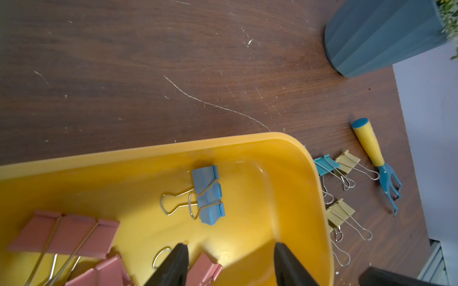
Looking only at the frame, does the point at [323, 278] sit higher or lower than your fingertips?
Lower.
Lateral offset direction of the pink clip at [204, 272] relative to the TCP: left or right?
Left.
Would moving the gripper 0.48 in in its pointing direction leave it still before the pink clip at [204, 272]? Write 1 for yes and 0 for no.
1
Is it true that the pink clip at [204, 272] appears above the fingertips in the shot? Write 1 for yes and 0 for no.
0.
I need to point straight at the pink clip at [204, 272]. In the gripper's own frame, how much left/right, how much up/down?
Left 0.9 in and down 2.7 in.
